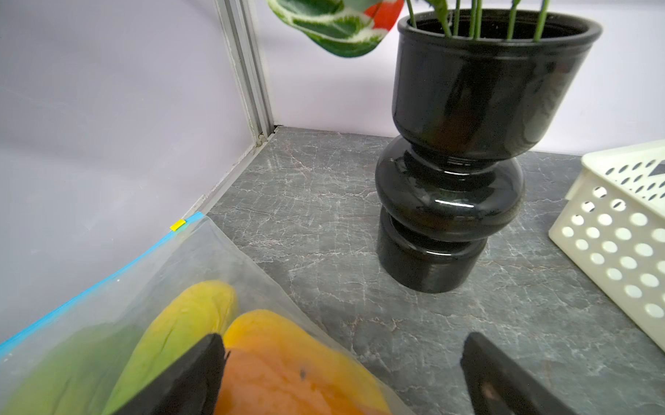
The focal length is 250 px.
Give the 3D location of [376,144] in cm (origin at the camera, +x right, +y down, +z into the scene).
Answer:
(7.2, -9.7, 40.3)

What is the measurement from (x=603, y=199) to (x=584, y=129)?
0.818 ft

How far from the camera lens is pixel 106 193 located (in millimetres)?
264

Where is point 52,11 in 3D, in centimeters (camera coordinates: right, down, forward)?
(-23.0, -15.1, 20.8)

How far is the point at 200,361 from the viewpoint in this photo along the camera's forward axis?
0.08 m

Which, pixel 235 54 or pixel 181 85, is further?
pixel 235 54

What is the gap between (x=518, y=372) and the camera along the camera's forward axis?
73 mm

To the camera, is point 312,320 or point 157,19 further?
point 157,19

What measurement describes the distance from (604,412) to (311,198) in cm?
29.4

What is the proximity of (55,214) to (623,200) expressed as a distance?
47.6 cm

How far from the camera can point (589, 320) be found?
194 millimetres

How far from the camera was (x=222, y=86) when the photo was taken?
386 millimetres

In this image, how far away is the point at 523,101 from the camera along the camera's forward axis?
0.368ft

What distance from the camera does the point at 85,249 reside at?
0.25 m

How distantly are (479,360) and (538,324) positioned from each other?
0.539 ft

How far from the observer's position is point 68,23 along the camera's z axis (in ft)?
0.71

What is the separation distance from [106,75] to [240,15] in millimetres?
201

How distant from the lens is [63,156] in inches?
9.05

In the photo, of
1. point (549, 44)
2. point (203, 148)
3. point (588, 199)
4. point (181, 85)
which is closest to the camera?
point (549, 44)

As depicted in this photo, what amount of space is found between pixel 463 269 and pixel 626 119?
373 mm

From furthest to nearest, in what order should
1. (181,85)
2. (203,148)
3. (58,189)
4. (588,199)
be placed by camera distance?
1. (203,148)
2. (181,85)
3. (58,189)
4. (588,199)

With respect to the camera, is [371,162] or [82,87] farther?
[371,162]

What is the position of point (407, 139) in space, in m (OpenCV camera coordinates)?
(0.046, -0.039, 0.149)
